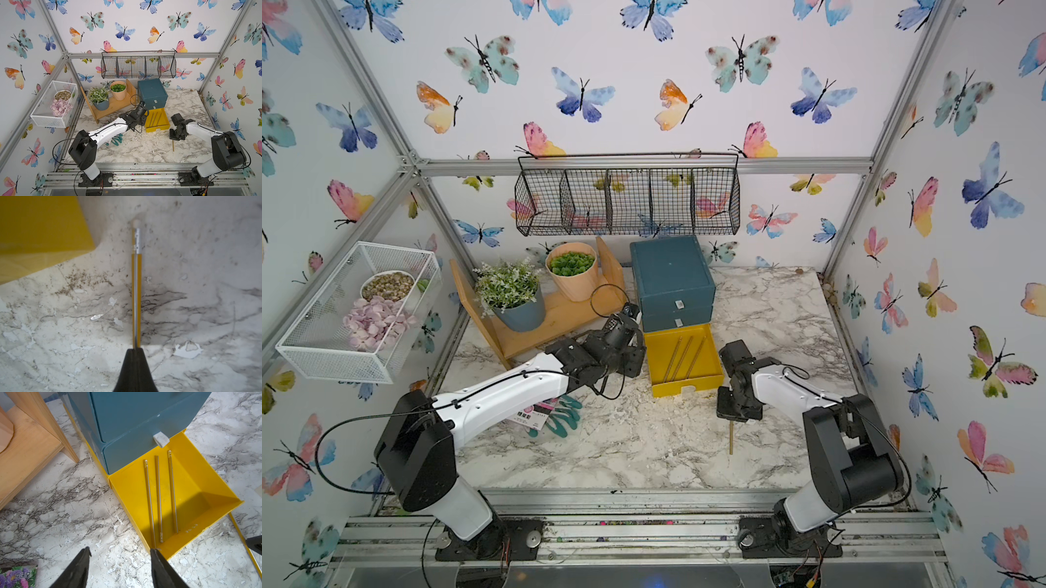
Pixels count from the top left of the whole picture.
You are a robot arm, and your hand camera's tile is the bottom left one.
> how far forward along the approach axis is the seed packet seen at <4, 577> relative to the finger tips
Something like 5 centimeters.
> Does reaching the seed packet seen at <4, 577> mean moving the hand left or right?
From what I can see, left.
